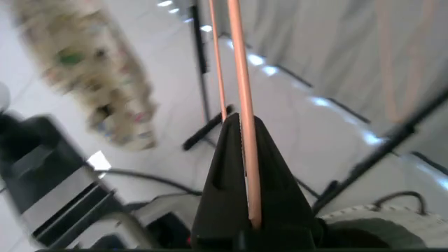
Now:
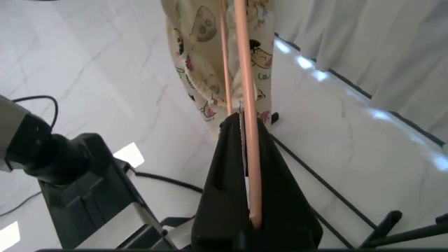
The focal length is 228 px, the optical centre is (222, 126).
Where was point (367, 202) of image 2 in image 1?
[311, 177]
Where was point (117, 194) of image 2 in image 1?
[66, 164]
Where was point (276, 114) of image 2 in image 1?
[231, 105]
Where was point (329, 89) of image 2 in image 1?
[278, 82]
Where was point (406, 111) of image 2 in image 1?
[341, 97]
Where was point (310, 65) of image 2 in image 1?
[261, 61]
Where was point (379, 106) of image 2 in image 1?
[319, 94]
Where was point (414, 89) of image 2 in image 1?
[344, 77]
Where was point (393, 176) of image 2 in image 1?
[332, 152]
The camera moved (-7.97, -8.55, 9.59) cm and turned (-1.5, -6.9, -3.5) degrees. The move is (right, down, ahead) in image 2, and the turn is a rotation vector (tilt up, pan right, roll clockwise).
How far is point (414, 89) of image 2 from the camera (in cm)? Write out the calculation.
In image 1: (344, 77)
Lens distortion: too large to triangulate
Depth by eye ≈ 110.1 cm
